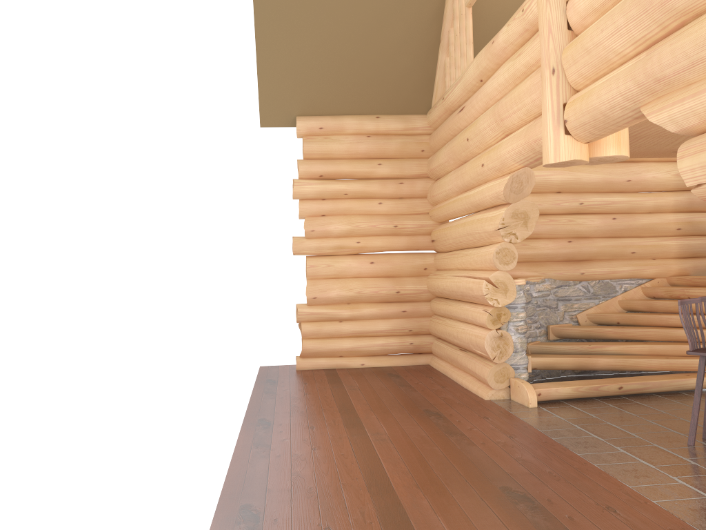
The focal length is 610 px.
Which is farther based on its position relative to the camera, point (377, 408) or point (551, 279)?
point (551, 279)

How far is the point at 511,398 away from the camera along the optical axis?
7.66m

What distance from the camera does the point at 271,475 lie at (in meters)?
5.09

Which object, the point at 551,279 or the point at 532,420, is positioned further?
the point at 551,279

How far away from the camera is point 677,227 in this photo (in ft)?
30.3

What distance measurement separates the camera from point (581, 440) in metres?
5.81

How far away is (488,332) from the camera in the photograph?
767 cm

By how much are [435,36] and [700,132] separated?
6.78 meters

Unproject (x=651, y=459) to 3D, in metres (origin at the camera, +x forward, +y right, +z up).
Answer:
(5.20, 2.54, -1.65)

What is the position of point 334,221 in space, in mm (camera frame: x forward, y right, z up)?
(10563, -328, 744)

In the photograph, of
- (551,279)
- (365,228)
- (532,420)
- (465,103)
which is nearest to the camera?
(532,420)

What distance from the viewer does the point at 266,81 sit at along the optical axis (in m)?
10.1

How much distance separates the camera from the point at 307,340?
1056cm

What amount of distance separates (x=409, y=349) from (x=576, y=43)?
657cm

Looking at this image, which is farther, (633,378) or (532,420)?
(633,378)

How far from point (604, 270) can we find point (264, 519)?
6829 millimetres

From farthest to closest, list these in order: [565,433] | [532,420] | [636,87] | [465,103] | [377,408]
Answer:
[465,103]
[377,408]
[532,420]
[565,433]
[636,87]

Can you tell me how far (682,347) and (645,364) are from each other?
2.04 ft

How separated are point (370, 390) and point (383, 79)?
5.20 metres

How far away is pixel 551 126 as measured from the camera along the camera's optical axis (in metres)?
5.51

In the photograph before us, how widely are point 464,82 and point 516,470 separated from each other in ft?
18.0

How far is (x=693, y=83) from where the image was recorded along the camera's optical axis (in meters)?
3.83

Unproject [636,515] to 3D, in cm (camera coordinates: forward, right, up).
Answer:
(405, 188, -166)
